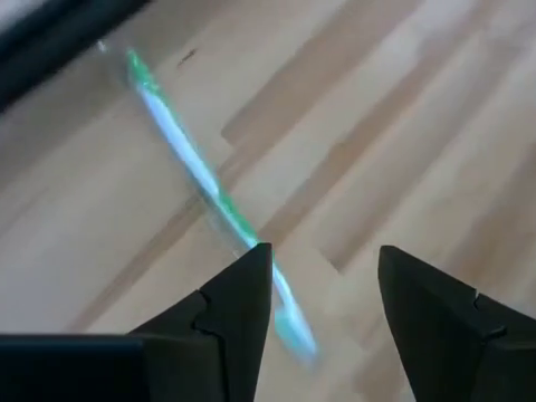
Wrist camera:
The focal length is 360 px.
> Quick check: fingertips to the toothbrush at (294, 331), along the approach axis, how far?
around 6.8 cm
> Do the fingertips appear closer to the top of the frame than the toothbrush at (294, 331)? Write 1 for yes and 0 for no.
1
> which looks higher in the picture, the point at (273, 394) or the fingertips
the fingertips
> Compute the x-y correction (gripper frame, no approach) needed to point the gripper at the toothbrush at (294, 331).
left 1.1 cm / down 7.9 cm
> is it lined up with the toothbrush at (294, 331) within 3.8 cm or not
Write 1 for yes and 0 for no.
0
